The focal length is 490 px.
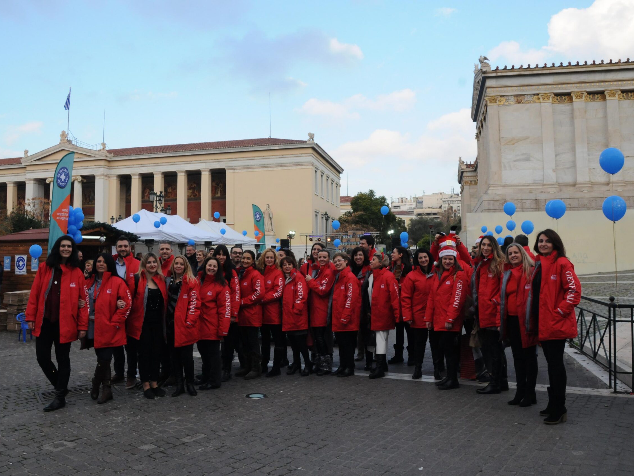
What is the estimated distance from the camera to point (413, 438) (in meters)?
4.64

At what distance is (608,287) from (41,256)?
64.5 feet

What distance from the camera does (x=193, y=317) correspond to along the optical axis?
6284 mm

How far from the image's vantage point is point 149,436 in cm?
476

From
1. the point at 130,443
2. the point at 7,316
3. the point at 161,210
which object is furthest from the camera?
the point at 161,210

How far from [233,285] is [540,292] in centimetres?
399

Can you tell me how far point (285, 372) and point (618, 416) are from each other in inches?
176

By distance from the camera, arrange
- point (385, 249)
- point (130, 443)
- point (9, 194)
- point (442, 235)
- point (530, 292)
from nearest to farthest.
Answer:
point (130, 443) → point (530, 292) → point (442, 235) → point (385, 249) → point (9, 194)

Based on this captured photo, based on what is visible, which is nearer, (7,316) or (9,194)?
(7,316)

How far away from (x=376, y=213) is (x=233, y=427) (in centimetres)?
6376

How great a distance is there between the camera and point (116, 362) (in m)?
7.00

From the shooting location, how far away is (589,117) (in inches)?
1127

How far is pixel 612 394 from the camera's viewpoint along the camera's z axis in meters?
6.04

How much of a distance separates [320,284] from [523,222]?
18.5 m

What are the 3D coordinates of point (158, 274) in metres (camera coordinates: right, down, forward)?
(-2.11, 0.48, 6.46)

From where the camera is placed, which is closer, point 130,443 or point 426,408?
point 130,443

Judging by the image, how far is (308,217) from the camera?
54.5 m

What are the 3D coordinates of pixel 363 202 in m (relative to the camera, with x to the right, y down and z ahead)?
(6.56, -5.00, 68.79)

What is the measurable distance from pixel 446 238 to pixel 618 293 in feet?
40.2

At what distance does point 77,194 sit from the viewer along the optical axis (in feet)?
197

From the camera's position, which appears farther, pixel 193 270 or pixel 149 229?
pixel 149 229

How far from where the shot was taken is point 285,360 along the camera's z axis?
8.05m

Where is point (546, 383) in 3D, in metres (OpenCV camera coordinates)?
(3.16, 2.00, 6.70)
